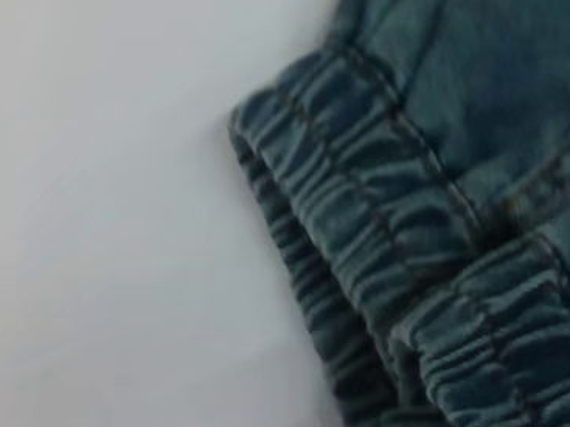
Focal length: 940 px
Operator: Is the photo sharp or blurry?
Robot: Somewhat blurry
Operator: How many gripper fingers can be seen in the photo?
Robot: None
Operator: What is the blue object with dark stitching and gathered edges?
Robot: A denim garment
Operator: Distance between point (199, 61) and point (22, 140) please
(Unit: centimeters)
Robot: 6.2cm
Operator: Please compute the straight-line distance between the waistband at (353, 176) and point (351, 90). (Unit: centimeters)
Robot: 2.6cm
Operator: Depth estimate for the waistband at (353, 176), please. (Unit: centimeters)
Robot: 26.5cm
